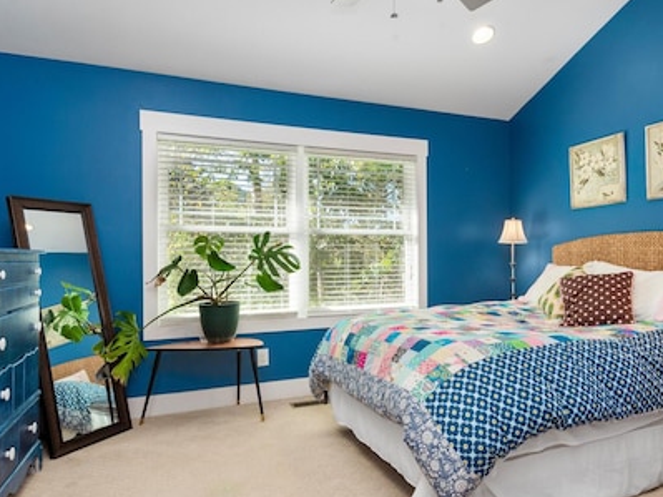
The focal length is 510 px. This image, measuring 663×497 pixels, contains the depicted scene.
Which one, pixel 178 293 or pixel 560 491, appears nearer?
pixel 560 491

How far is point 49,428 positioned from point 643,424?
3.16 meters

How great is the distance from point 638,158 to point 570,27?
1116 millimetres

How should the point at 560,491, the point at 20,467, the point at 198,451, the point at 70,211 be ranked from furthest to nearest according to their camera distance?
the point at 70,211
the point at 198,451
the point at 20,467
the point at 560,491

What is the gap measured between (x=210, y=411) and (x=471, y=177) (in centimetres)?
302

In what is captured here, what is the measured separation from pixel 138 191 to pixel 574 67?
139 inches

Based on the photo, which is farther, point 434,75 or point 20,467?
point 434,75

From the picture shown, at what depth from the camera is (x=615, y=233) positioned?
3608 mm

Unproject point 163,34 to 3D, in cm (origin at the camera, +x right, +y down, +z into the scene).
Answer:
(-108, -140, 350)

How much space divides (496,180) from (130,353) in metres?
3.46

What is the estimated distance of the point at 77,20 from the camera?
336cm

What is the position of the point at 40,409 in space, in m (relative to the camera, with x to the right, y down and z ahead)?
(-1.67, 0.94, 3.13)

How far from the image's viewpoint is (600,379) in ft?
6.66

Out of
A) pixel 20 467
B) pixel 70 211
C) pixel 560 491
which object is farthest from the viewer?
pixel 70 211

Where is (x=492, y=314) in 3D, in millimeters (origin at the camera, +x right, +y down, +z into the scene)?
(1046, 429, 3176)

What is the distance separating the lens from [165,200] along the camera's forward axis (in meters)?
3.91

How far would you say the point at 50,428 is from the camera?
3.04m

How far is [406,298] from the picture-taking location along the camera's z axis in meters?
4.52

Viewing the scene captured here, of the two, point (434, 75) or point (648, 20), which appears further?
point (434, 75)

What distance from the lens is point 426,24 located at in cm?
350

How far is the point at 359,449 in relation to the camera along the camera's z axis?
9.64 feet

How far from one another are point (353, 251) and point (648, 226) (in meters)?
2.27

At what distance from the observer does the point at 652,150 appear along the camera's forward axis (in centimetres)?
330
